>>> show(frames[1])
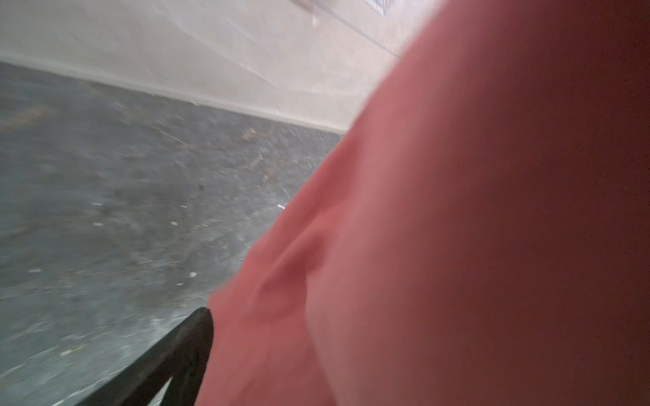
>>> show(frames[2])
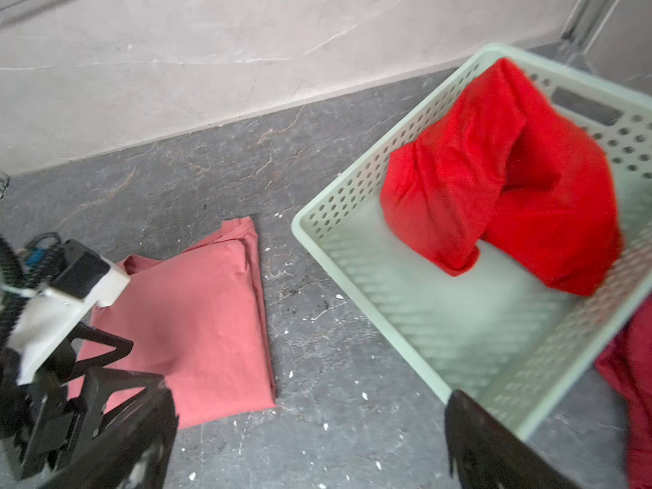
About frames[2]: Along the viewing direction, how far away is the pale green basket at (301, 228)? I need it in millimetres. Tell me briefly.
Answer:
It's 297 millimetres away.
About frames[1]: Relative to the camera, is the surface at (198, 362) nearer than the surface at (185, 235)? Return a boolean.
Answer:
true
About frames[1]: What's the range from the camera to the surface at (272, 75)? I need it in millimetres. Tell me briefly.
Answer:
About 469 millimetres from the camera.
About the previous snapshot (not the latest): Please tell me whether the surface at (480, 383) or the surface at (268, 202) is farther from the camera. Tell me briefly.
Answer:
The surface at (268, 202) is the more distant one.
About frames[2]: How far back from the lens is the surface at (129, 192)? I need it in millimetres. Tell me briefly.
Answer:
Estimated at 489 millimetres.
